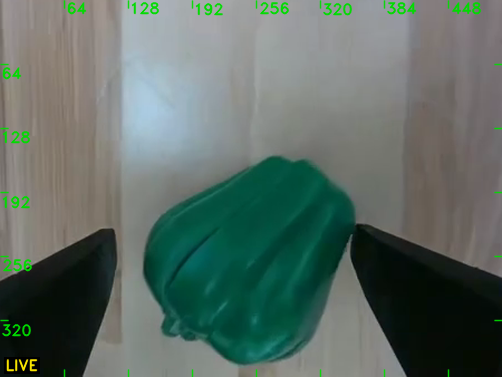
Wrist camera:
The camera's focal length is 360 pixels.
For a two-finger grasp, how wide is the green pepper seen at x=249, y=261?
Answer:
Around 1.9in.
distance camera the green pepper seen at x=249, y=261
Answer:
Around 3.4in.
